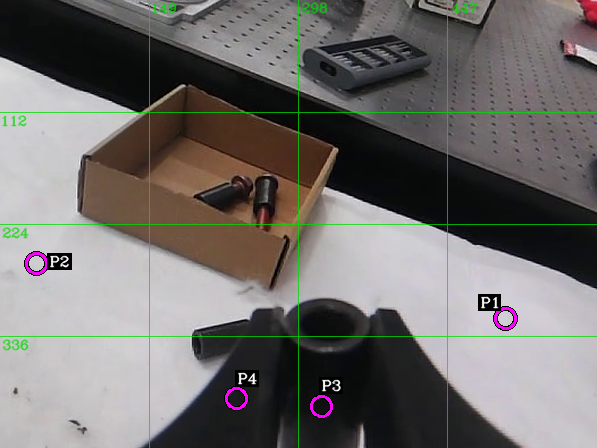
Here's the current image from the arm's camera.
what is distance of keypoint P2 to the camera 36.3 cm
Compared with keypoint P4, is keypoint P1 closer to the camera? no
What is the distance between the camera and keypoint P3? 10.9 cm
